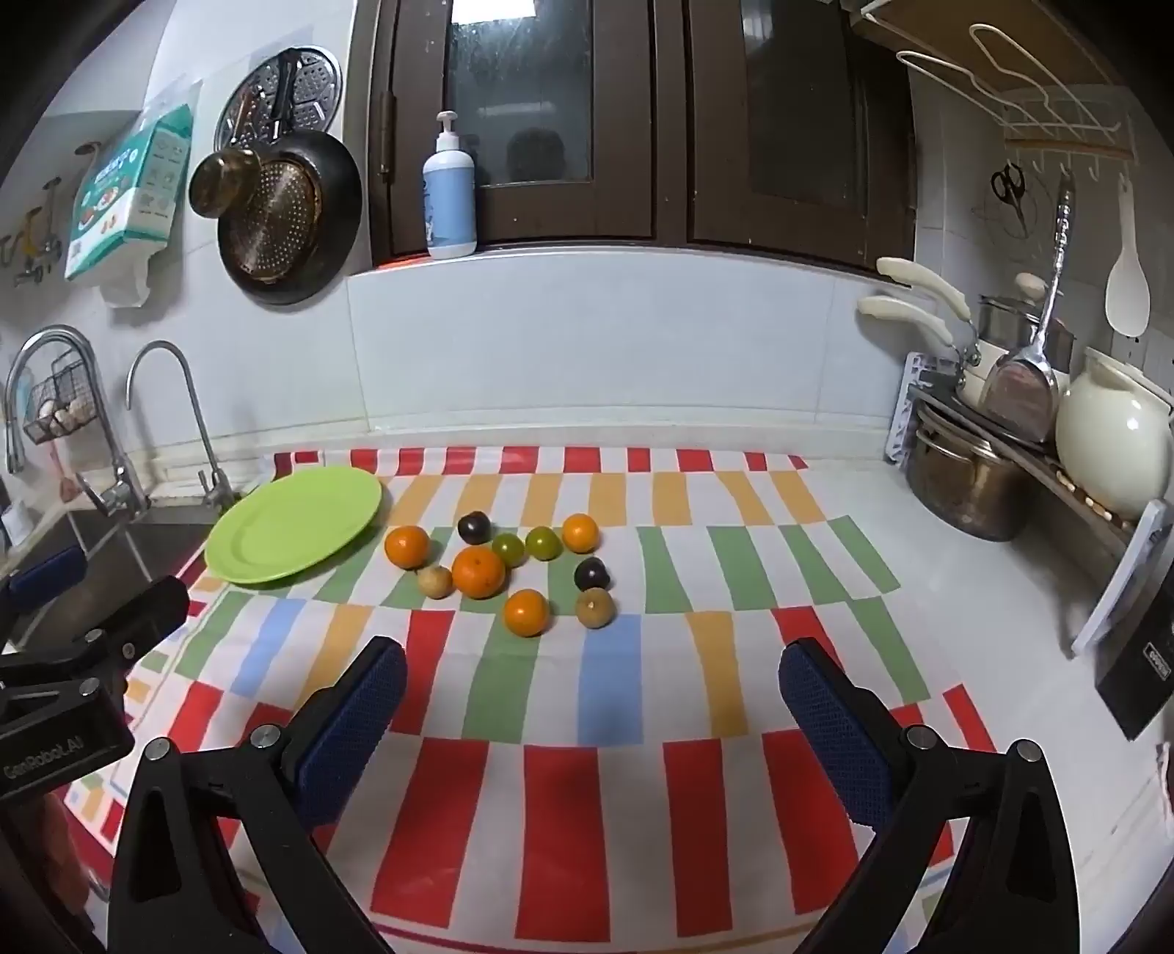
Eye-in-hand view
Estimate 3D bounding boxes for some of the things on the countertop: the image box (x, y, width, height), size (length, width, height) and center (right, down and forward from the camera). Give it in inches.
1. orange fruit: [502, 589, 47, 49], [1.2, 0.9, 0.9], [-1.7, 3.9, 11.9] in

